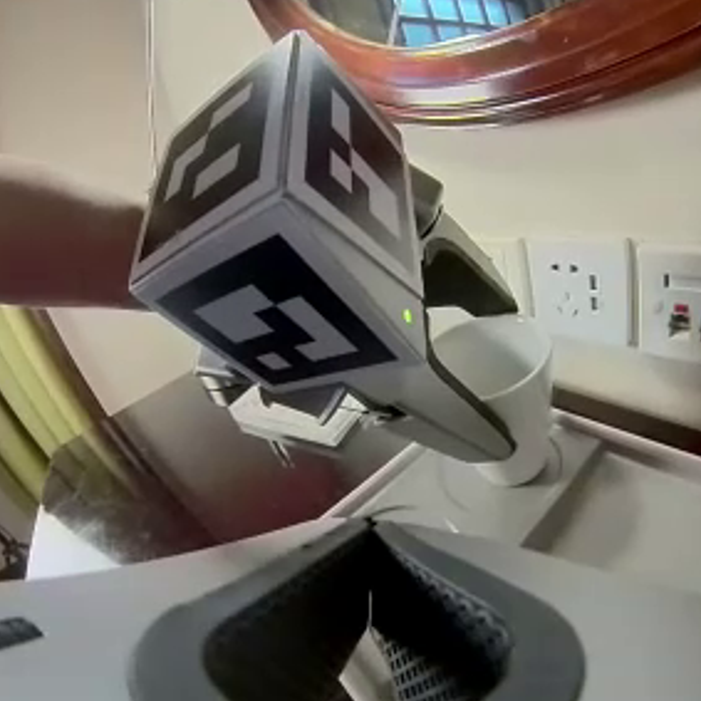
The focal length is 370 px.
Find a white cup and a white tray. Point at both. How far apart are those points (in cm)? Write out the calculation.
White cup: pixel (501, 357), depth ≈ 23.4 cm
White tray: pixel (694, 533), depth ≈ 15.7 cm
Difference in the image plane ≈ 14.0 cm
Depth difference = 23.4 − 15.7 = 7.7 cm
Straight-line distance = √(difference in the image plane² + depth difference²) = √(14.0² + 7.7²) = 16.0 cm
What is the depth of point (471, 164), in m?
0.322
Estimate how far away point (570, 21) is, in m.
0.179
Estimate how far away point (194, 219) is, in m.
0.080
